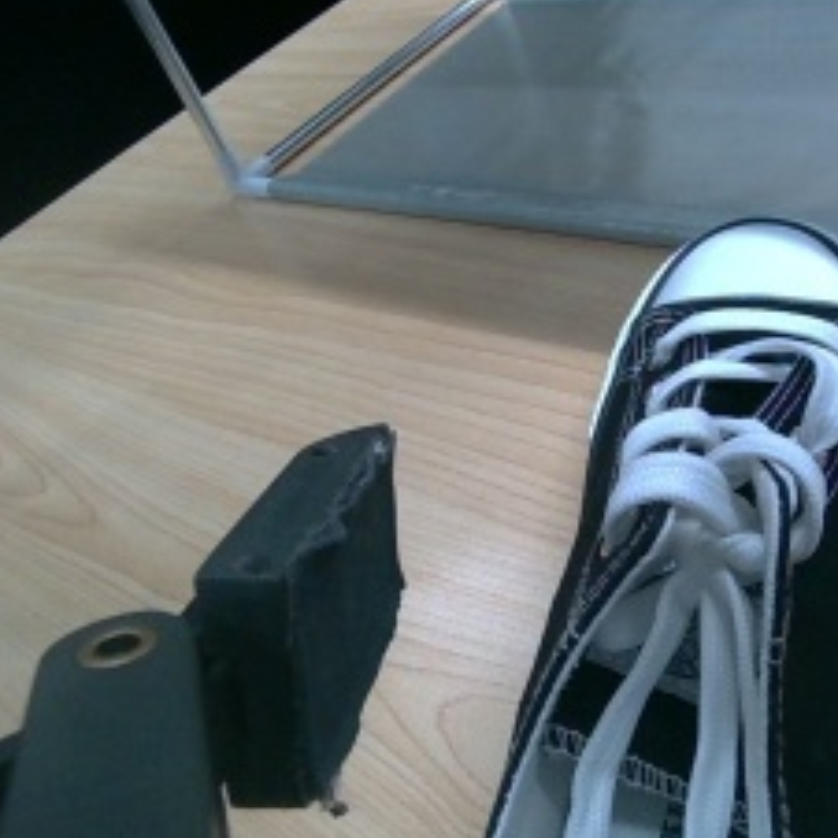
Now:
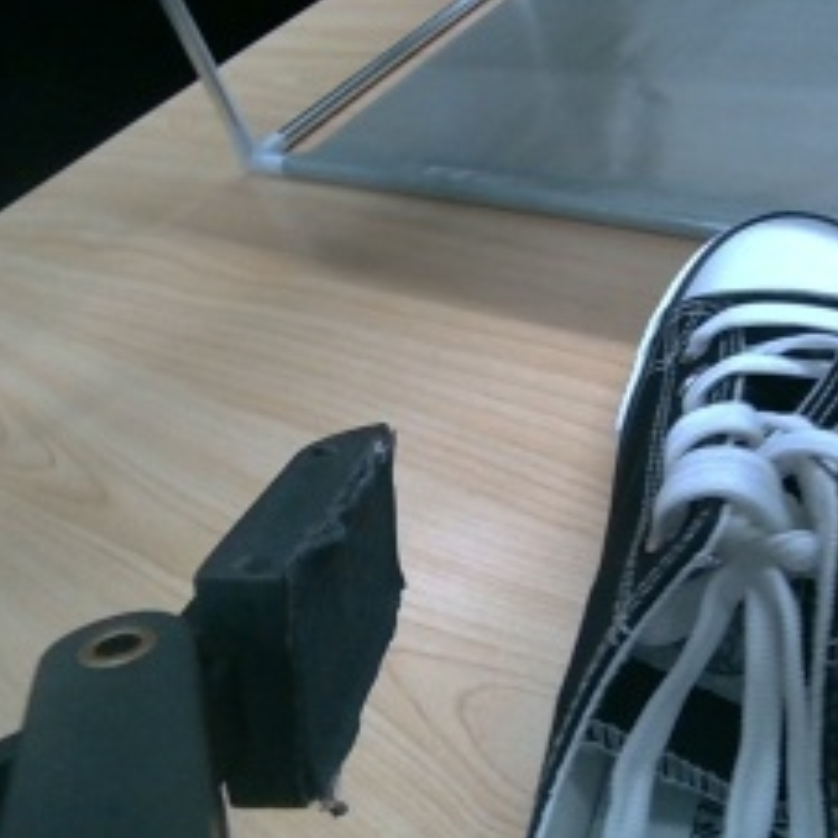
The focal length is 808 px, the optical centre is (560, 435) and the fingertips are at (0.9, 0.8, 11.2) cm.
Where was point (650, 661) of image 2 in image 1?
[610, 666]
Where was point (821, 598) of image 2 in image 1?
[764, 599]
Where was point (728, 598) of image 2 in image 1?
[685, 602]
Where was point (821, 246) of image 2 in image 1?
[786, 251]
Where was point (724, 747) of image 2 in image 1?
[687, 749]
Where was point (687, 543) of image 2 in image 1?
[633, 547]
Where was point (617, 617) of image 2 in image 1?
[570, 622]
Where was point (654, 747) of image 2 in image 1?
[614, 750]
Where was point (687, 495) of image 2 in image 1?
[636, 499]
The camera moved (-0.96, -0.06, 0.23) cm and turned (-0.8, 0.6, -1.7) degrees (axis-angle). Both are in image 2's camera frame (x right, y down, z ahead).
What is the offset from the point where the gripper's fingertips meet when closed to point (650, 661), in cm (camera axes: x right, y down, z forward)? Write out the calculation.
Match in image 1: (610, 666)
Lens distortion: small
Without the rotation = (610, 666) rotated by (0.8, -0.6, 1.7) degrees = (595, 655)
Parallax in x = 595 - 650 = -55 px
Pixels from centre = 595 - 560 = 35 px
Depth = (focal length * move right - pixels from centre * move ahead) / parallax = (808 * (-0.96) - 35 * 0.23) / (-55) = (-775.68 - 8.05) / (-55) = -783.73 / (-55) = 14.2 cm
Right of the camera = (x - centre x) * depth / focal length = (650 - 560) * 14.2 / 808 = 1.6 cm
Down from the camera = (y - centre y) * depth / focal length = (661 - 435) * 14.2 / 808 = 4.0 cm
Offset = (right, down, depth) - fingertips = (1.6, 4.0, 14.2) - (0.9, 0.8, 11.2) = (0.7, 3.2, 3.0) cm
Between the fingers? no
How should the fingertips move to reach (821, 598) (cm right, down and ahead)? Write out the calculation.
Match in image 1: (764, 599)
Lens distortion: small
Without the rotation = (764, 599) rotated by (0.8, -0.6, 1.7) degrees = (750, 593)
Parallax in x = 750 - 821 = -71 px
Pixels from centre = 750 - 560 = 190 px
Depth = (focal length * move right - pixels from centre * move ahead) / parallax = (808 * (-0.96) - 190 * 0.23) / (-71) = (-775.68 - 43.7) / (-71) = -819.38 / (-71) = 11.5 cm
Right of the camera = (x - centre x) * depth / focal length = (821 - 560) * 11.5 / 808 = 3.7 cm
Down from the camera = (y - centre y) * depth / focal length = (598 - 435) * 11.5 / 808 = 2.3 cm
Offset = (right, down, depth) - fingertips = (3.7, 2.3, 11.5) - (0.9, 0.8, 11.2) = (2.8, 1.5, 0.3) cm
Between the fingers? maybe
